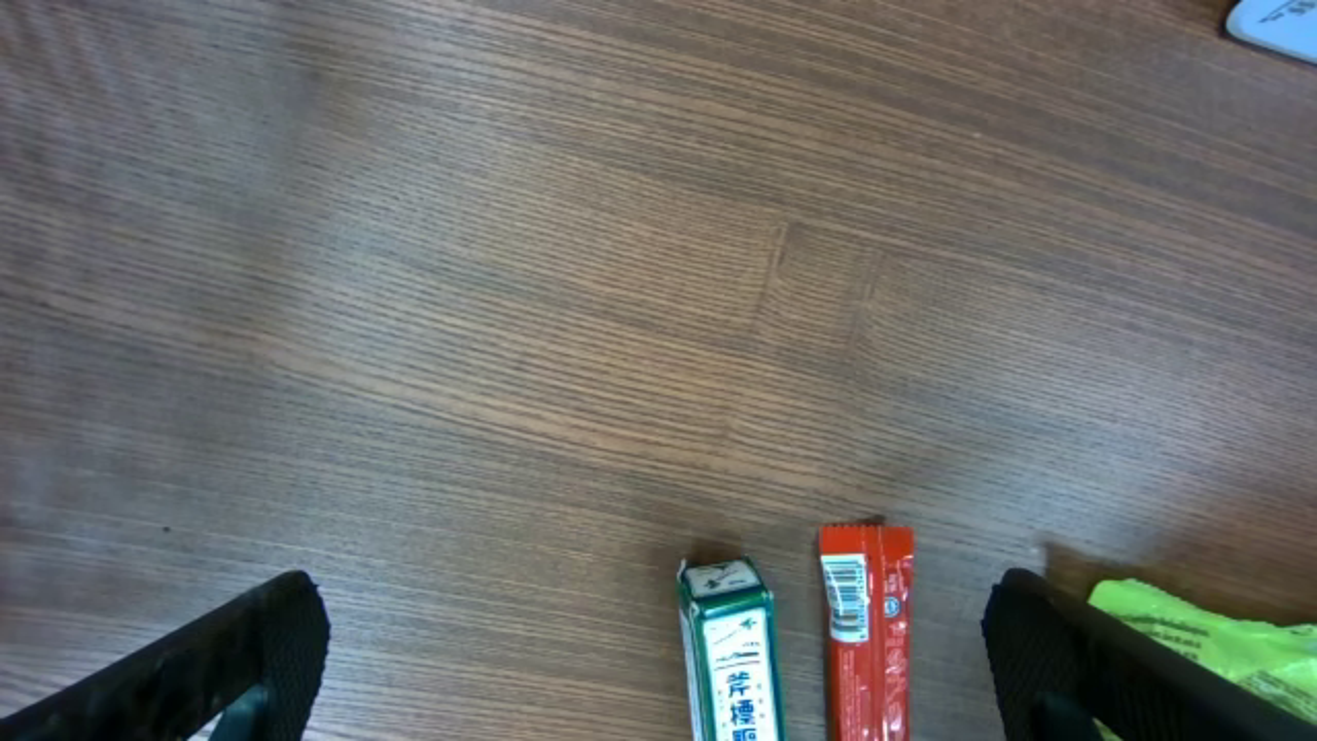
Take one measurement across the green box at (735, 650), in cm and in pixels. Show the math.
Real size ≈ 3.1 cm
Opposite edges: (685, 655), (775, 647)
Size in the image = √((775 - 685)² + (655 - 647)²) = 90 px
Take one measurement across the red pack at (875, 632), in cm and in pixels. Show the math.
Real size ≈ 3.0 cm
Opposite edges: (830, 632), (908, 632)
Size in the image = 908 - 830 = 78 px
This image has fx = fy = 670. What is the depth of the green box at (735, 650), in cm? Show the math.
Distance from the camera = focal length × real size / size in the image = 670 × 3.1 / 90 = 23.1 cm
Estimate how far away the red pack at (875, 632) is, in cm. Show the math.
Distance from the camera = focal length × real size / size in the image = 670 × 3.0 / 78 = 25.8 cm
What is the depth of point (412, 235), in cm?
22.5
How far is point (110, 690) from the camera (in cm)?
6.2
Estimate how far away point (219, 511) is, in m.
0.228
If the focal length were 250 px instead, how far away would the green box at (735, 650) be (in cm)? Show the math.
Distance from the camera = focal length × real size / size in the image = 250 × 3.1 / 90 = 8.6 cm
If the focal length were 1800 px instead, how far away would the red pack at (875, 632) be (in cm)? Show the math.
Distance from the camera = focal length × real size / size in the image = 1800 × 3.0 / 78 = 69.2 cm
